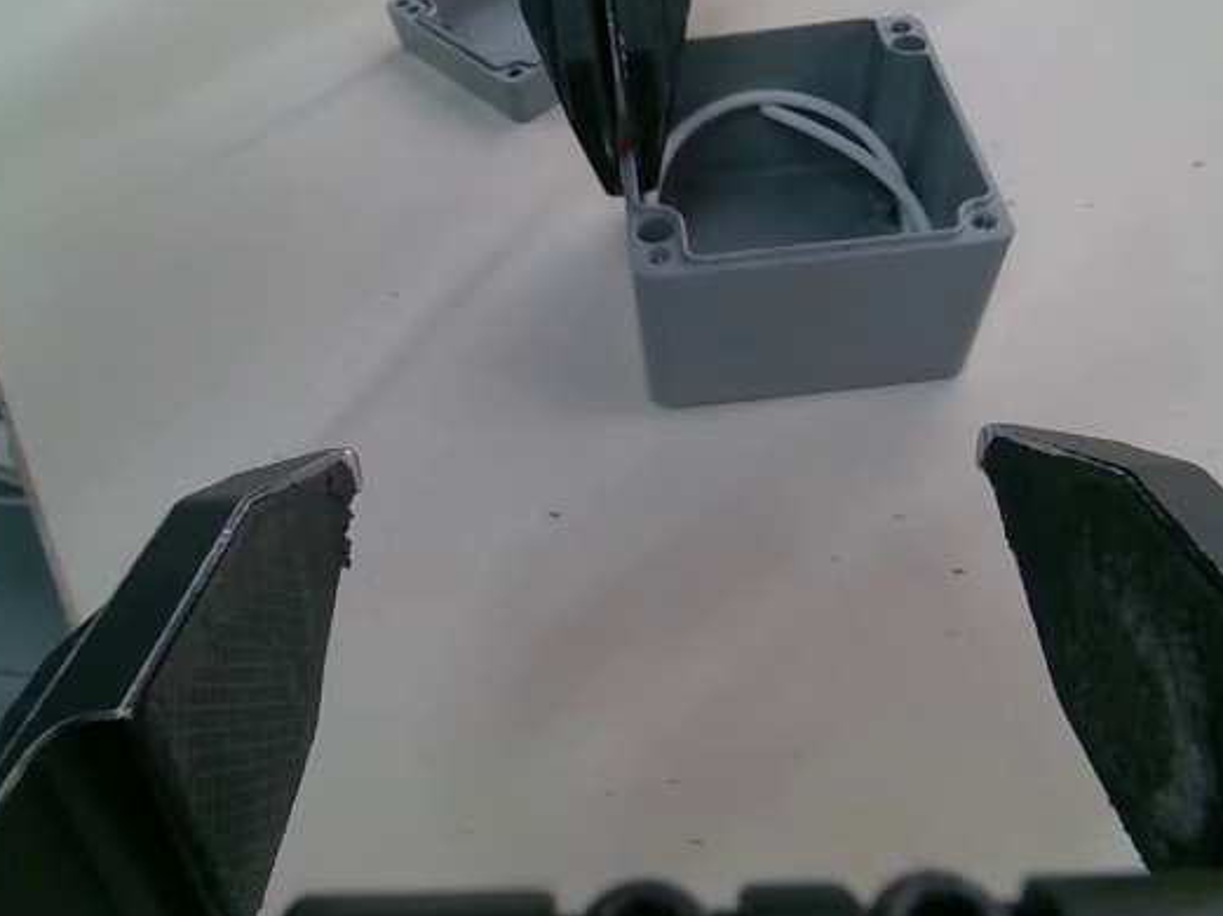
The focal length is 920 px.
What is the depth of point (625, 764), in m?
0.158
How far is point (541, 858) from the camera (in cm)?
15.1
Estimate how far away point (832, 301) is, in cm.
17.5
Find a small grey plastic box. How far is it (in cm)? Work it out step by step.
Position in the image: (780, 280)
Opposite edges: (630, 228), (997, 188)
Apparent size = sqrt((997 - 630)^2 + (228 - 188)^2) = 369 px
Actual size: about 6.9 cm
Distance from the camera = focal length * actual size / apparent size = 920 * 6.9 / 369 = 17.2 cm
